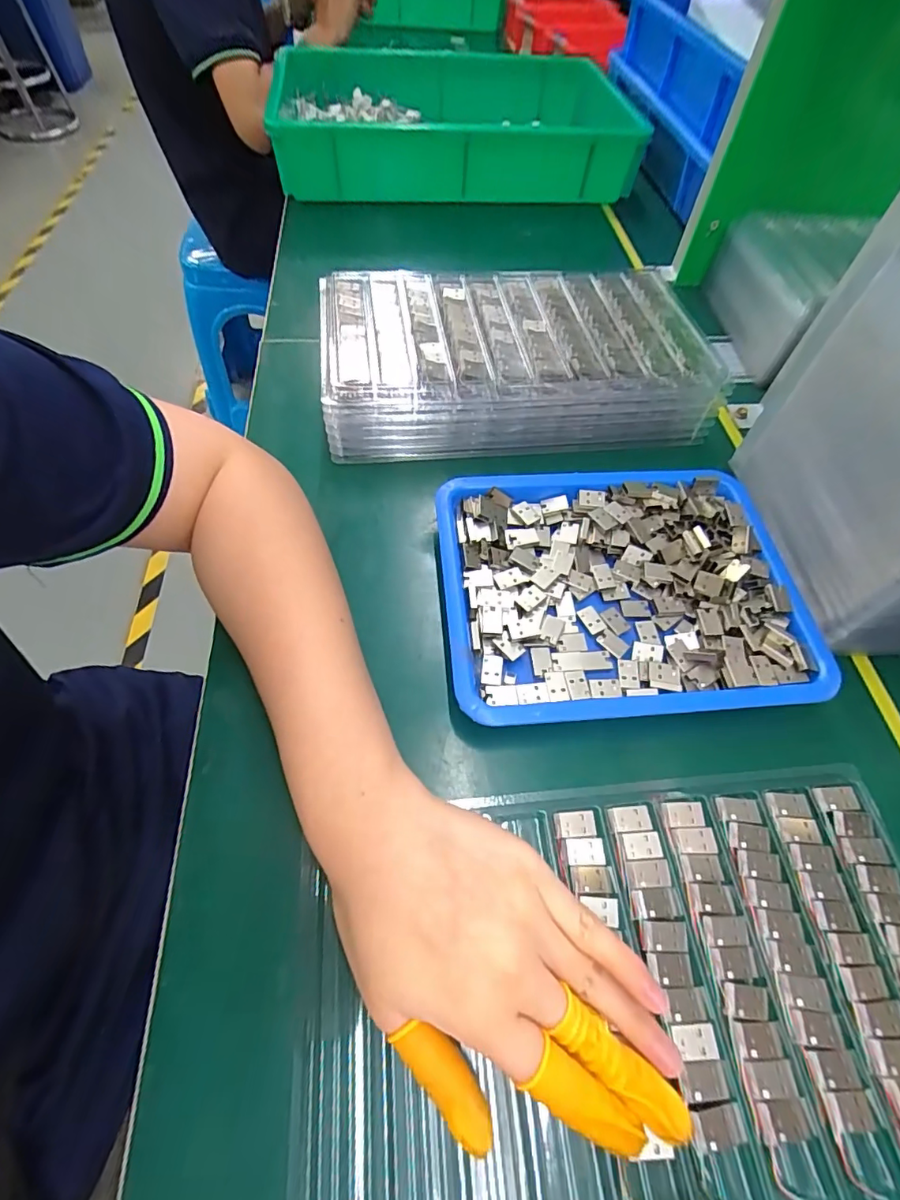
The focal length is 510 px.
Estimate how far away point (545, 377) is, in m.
0.389
